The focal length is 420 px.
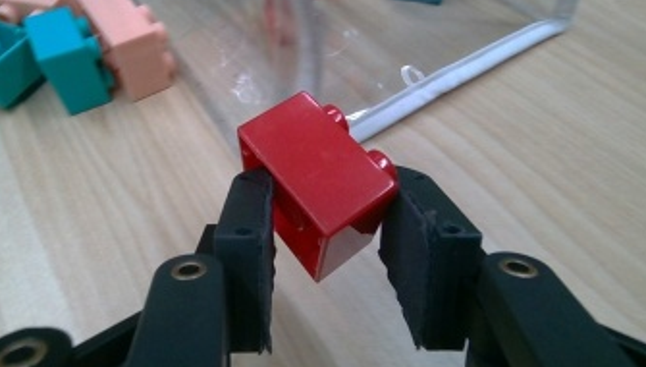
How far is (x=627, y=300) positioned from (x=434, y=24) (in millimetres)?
160

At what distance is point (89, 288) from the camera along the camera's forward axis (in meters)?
0.138

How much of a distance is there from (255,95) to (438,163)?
8.8cm

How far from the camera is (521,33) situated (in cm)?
22.7

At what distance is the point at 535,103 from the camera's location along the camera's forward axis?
20.6 centimetres

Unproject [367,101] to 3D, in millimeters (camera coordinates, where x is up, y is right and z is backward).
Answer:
(38, 20, -197)

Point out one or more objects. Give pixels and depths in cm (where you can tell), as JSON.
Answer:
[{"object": "clear bag", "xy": [425, 26]}, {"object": "red brick", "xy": [317, 180], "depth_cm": 8.4}]

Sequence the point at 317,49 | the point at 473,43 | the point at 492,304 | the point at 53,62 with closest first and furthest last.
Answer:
the point at 492,304 < the point at 317,49 < the point at 53,62 < the point at 473,43

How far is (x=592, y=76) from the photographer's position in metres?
0.221

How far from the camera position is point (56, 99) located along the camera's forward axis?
184mm

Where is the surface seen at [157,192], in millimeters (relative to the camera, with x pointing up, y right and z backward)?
(-3, -66, -162)

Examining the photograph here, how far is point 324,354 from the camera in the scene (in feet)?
0.439

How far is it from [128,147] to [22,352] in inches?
5.27

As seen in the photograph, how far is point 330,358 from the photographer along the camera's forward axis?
133 millimetres

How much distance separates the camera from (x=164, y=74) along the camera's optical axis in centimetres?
18.6

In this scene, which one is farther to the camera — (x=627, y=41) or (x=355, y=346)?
(x=627, y=41)

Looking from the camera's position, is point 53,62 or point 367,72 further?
point 367,72

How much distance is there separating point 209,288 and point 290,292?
8.5cm
